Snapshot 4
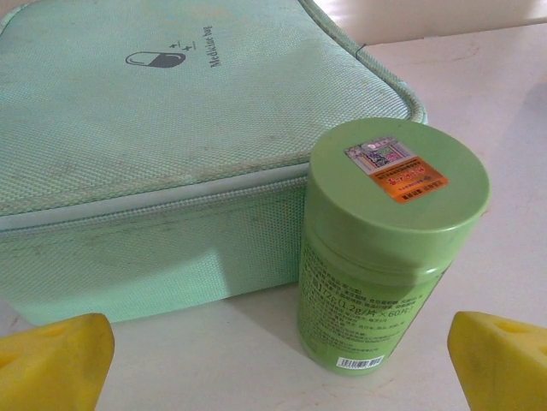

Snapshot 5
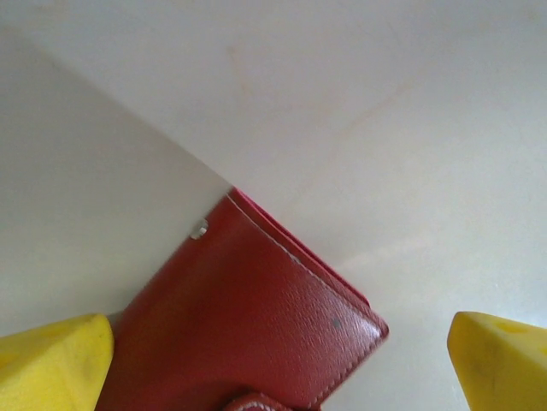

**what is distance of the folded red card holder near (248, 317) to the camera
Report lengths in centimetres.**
10.6 centimetres.

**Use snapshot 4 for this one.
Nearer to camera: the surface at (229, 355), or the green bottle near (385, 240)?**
The green bottle near (385, 240).

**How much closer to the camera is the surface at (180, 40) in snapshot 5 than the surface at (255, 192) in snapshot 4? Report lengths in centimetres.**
2.4 centimetres.

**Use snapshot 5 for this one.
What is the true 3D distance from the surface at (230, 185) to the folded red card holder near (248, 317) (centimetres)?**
4.3 centimetres.

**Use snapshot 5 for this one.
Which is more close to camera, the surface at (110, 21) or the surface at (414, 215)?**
The surface at (110, 21).

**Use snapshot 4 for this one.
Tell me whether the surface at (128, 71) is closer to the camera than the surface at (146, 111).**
No.

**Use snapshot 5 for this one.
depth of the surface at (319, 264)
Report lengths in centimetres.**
11.2 centimetres.

